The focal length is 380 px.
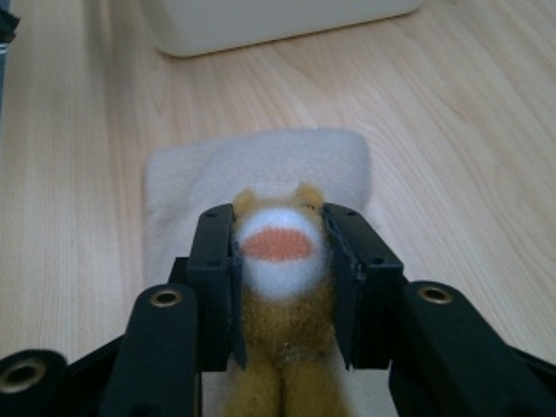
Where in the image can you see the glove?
(259, 169)

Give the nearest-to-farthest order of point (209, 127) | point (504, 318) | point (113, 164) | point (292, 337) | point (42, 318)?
1. point (292, 337)
2. point (42, 318)
3. point (504, 318)
4. point (113, 164)
5. point (209, 127)

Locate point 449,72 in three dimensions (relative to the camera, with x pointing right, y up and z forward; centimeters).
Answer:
(14.3, 11.5, 33.1)

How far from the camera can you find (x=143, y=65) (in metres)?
0.314

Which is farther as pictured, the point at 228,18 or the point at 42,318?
the point at 228,18

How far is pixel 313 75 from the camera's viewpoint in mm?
319

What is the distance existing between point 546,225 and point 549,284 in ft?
0.139

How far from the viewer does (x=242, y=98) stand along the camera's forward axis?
30.3 centimetres

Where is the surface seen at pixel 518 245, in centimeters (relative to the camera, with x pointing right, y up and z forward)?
(15.5, -2.4, 25.9)

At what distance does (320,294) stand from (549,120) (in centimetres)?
31.5

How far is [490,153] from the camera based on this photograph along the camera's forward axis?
29.3cm

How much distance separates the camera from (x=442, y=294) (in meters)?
0.070

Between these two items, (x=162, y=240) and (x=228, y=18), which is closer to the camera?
(x=162, y=240)

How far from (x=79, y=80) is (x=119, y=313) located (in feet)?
0.665

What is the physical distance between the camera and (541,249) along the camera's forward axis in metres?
0.259

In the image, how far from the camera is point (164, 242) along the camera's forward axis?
0.754 ft

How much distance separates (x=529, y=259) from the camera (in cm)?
25.5

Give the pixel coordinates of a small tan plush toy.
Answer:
[280, 261]

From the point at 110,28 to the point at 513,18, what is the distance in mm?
373
